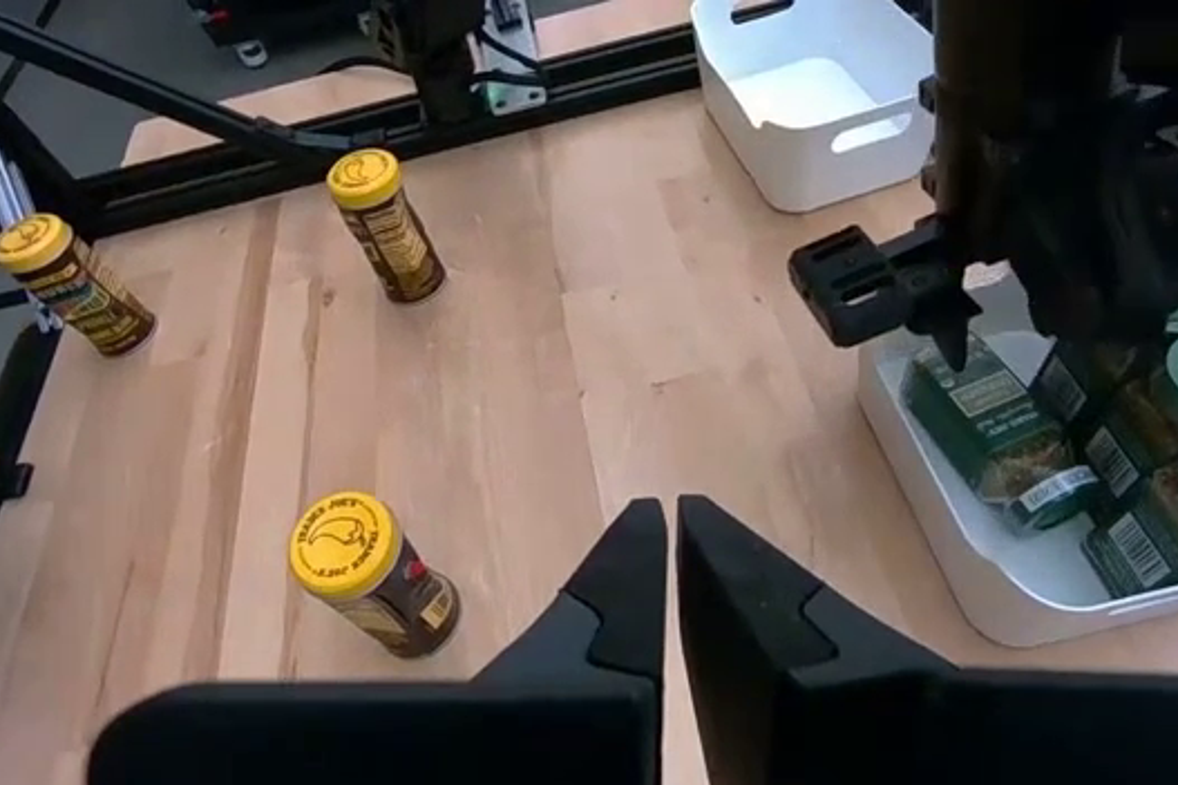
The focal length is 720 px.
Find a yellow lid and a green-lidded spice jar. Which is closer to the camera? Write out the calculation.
Yellow lid: pixel (345, 551), depth ~ 32.0 cm
Green-lidded spice jar: pixel (1000, 437), depth ~ 36.1 cm
Comparison: 32.0 < 36.1
Closer to the camera: yellow lid
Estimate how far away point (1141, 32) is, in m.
0.212
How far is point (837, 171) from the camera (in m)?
0.507
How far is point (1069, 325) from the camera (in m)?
0.274
